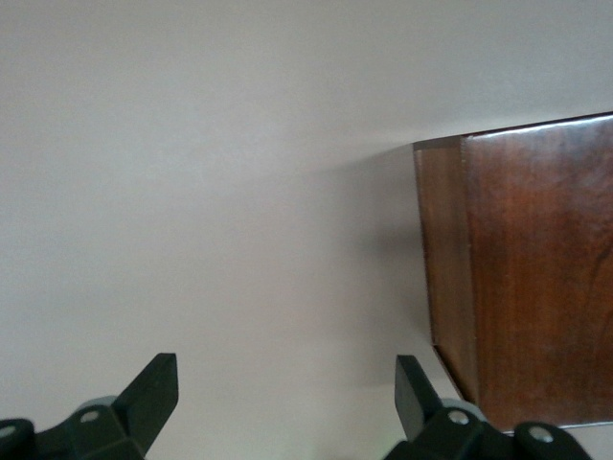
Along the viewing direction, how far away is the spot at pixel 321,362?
65.3 cm

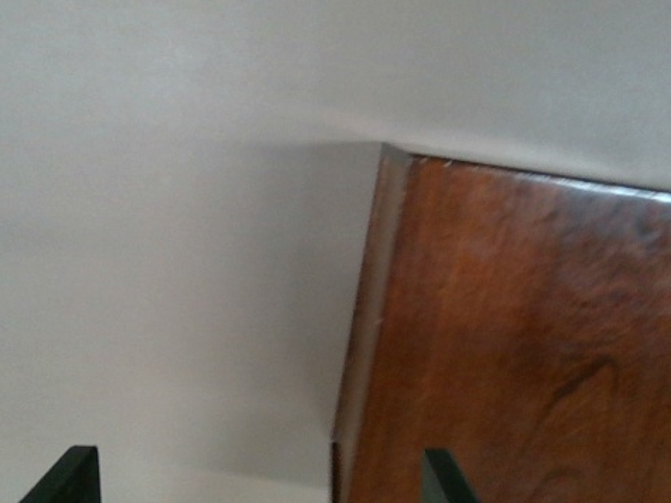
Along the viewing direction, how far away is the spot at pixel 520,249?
36.3 cm

